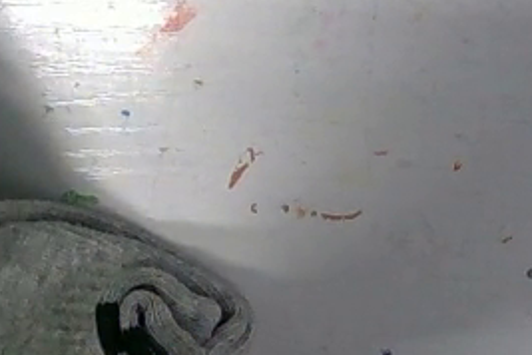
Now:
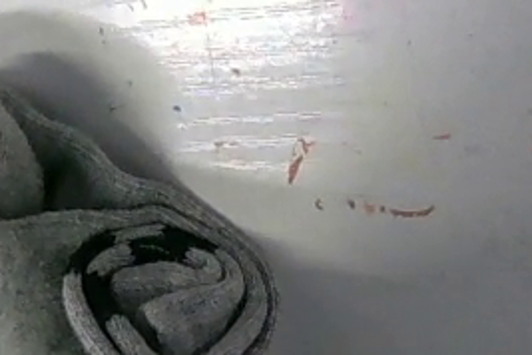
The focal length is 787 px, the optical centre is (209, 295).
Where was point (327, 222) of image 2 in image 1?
[259, 224]
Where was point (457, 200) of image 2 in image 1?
[382, 206]
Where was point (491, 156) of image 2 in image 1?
[417, 170]
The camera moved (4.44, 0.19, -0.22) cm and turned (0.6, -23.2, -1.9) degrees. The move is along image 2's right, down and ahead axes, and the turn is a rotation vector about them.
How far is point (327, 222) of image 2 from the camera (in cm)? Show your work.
Same point in image 1: (259, 224)
Lens distortion: small
With the camera's turn undone = (259, 224) rotated by (-0.6, 23.2, 1.9) degrees = (610, 232)
Disparity in x = 610 - 327 = 283 px
Pixels from centre = 610 - 209 = 401 px
Depth = (focal length * move right - pixels from centre * move ahead) / disparity = (787 * 4.44 - 401 * (-0.22)) / 283 = (3494.28 - (-88.22)) / 283 = 3582.5 / 283 = 12.7 cm
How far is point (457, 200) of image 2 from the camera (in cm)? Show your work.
Same point in image 1: (382, 206)
Lens distortion: small
With the camera's turn undone = (382, 206) rotated by (-0.6, 23.2, 1.9) degrees = (775, 210)
Disparity in x = 775 - 457 = 318 px
Pixels from centre = 775 - 209 = 566 px
Depth = (focal length * move right - pixels from centre * move ahead) / disparity = (787 * 4.44 - 566 * (-0.22)) / 318 = (3494.28 - (-124.52)) / 318 = 3618.8 / 318 = 11.4 cm
